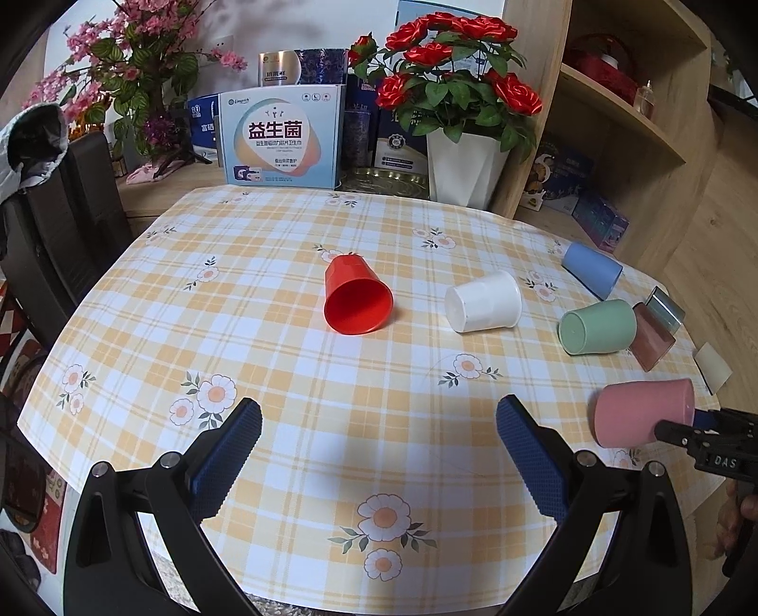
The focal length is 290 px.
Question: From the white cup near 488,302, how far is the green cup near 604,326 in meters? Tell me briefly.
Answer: Around 0.163 m.

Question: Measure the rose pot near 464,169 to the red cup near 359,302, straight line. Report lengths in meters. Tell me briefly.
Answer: Looks like 0.340 m.

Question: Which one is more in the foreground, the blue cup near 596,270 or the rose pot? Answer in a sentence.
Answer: It's the blue cup.

